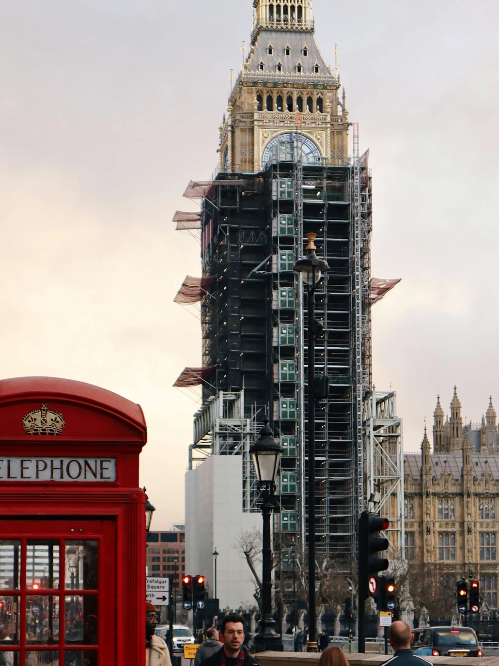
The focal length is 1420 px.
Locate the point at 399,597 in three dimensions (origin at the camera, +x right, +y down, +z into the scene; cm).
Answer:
(793, 1395, 7393)

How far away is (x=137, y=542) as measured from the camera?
7106 millimetres

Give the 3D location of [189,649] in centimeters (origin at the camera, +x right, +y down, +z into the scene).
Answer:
(-114, 598, 2647)

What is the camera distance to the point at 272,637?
63.2 ft

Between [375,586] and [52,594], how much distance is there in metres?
15.4

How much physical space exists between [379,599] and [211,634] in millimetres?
3133

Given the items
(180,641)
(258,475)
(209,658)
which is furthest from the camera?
(180,641)

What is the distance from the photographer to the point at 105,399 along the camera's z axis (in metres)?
7.34

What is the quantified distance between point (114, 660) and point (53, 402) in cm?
135

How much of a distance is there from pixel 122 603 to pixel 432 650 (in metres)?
23.7

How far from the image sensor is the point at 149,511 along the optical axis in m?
32.1

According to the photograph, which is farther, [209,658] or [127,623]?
[209,658]

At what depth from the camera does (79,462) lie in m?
7.24

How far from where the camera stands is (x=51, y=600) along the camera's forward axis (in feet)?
22.7

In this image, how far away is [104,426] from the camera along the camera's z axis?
7.31 m

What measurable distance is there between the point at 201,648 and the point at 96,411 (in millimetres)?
7211

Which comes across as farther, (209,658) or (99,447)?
(209,658)

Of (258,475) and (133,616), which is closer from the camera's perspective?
(133,616)

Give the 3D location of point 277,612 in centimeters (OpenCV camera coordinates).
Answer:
(150, 1489, 7476)

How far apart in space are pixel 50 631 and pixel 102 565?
412mm

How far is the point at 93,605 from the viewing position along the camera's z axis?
7.01 m

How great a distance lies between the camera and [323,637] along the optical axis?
2799cm

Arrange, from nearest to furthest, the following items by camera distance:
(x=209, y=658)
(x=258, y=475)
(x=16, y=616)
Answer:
(x=16, y=616)
(x=209, y=658)
(x=258, y=475)
